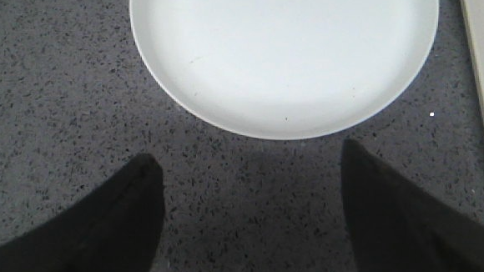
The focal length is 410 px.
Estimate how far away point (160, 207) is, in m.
0.109
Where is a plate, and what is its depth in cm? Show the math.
Position in the image: (284, 18)
Opposite edges: (131, 20), (436, 20)
Apparent size = 436 − 131 = 305 px
Physical size ≈ 17.9 cm
Depth = focal length × physical size ÷ apparent size = 410 × 17.9 ÷ 305 = 24.1 cm
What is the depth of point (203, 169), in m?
0.230
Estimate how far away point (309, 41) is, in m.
0.253
